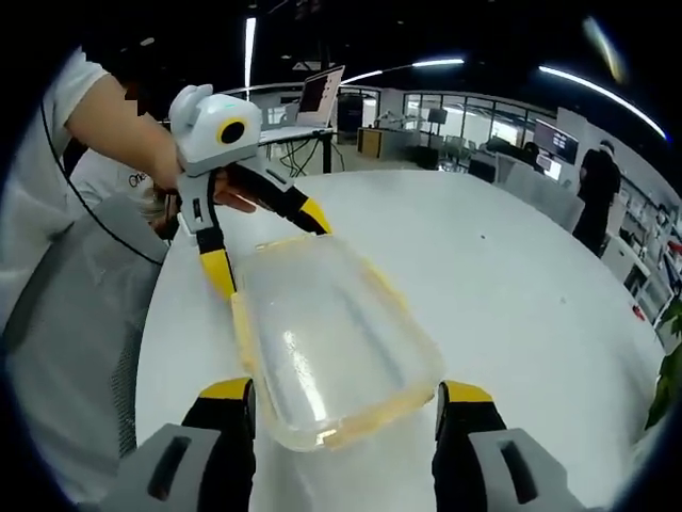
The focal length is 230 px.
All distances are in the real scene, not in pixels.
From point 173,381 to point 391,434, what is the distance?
0.209m

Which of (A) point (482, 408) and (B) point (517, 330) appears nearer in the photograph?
(A) point (482, 408)

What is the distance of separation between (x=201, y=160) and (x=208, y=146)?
0.014 meters

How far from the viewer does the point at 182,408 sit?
13.9 centimetres

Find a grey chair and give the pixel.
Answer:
(96,320)

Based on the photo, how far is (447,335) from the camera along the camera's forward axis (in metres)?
0.217

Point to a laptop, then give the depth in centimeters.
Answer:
[320,94], 62.0 centimeters

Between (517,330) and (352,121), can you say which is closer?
(517,330)

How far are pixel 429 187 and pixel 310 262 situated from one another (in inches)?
23.23

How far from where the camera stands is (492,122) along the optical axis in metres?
3.782

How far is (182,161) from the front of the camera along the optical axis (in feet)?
0.484

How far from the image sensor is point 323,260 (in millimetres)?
199

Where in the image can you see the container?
[330,341]

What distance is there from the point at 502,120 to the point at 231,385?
661.2cm

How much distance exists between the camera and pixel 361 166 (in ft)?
12.680

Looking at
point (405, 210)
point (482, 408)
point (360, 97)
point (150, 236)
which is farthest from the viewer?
point (360, 97)

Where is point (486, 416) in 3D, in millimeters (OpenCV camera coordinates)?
(56, 56, 61)

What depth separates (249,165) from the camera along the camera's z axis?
7.71 inches

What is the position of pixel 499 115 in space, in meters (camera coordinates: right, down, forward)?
(3.972, -3.984, 3.562)

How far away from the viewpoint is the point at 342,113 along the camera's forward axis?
501.2 cm
